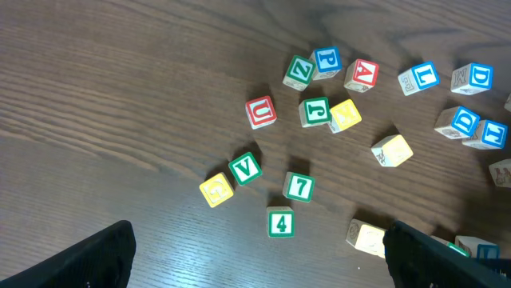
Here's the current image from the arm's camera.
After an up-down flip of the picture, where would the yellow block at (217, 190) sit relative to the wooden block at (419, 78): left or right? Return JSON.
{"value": "left"}

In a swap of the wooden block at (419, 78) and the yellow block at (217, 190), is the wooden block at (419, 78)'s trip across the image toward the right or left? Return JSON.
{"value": "left"}

